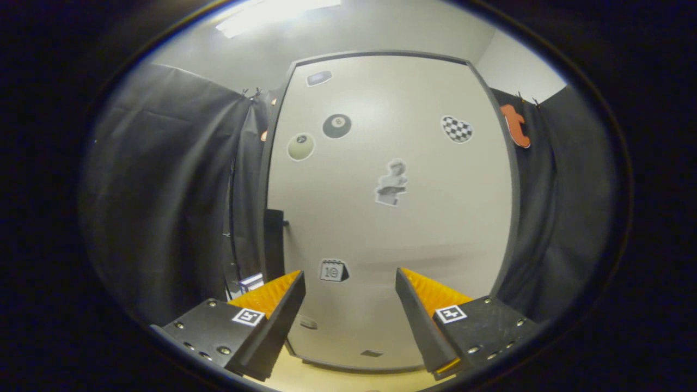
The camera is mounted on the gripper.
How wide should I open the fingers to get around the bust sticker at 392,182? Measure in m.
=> 0.036 meters
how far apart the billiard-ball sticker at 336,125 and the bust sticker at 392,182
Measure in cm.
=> 13.0 centimeters
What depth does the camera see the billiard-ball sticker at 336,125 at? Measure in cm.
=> 24.3 centimeters
